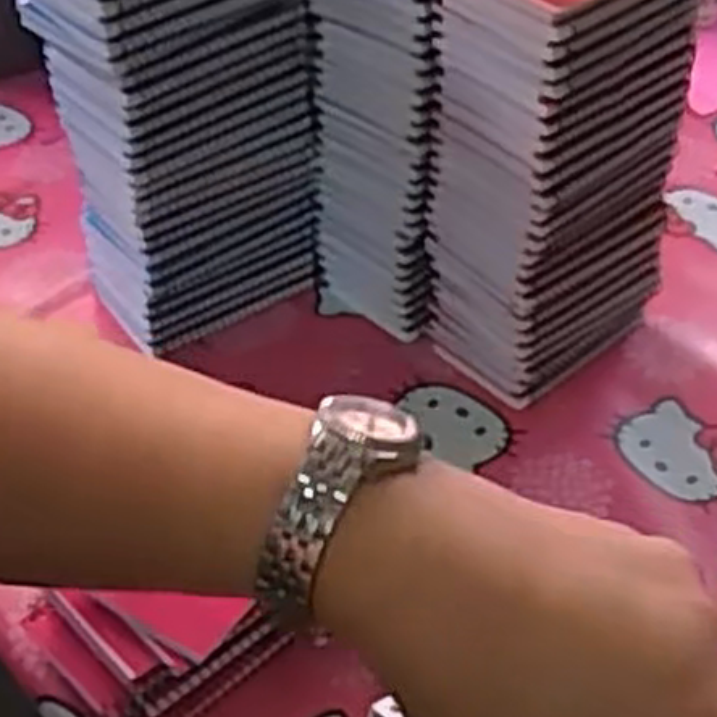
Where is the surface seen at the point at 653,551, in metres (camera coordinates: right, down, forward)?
(0.075, 0.049, 0.303)

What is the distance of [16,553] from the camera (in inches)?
13.39

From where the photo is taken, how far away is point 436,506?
0.29 m

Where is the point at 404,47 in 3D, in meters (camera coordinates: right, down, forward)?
(0.027, -0.180, 0.683)

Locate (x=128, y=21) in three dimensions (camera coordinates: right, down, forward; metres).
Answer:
(-0.125, -0.184, 0.649)

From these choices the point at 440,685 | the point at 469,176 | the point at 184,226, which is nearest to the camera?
the point at 440,685

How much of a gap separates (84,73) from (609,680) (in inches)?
20.17

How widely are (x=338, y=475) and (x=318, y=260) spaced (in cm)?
57.3

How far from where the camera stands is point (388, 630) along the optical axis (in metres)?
0.29

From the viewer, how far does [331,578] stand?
0.28 metres

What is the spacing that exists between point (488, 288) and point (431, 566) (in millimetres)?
474

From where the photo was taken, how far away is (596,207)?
70.4 centimetres

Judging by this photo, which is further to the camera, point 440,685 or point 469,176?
point 469,176

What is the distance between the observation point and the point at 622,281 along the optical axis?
0.78 metres

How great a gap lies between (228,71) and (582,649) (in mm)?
521

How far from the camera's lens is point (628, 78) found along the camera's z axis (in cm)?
65.4

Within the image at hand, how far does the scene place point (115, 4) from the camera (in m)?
0.64

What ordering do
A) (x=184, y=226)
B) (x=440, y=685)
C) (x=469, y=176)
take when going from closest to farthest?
1. (x=440, y=685)
2. (x=469, y=176)
3. (x=184, y=226)

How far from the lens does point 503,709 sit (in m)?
0.29

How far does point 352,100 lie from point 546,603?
50.2 centimetres

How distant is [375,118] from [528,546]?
478mm
